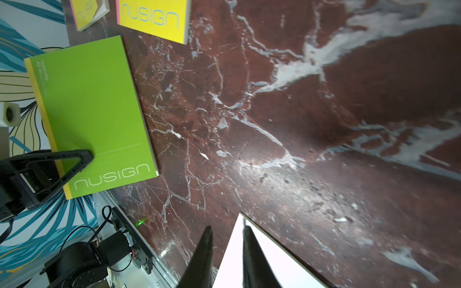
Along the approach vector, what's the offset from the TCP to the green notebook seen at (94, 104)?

18.6 centimeters

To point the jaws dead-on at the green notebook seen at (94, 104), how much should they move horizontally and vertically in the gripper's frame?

left 20.8 centimeters, then up 2.4 centimeters

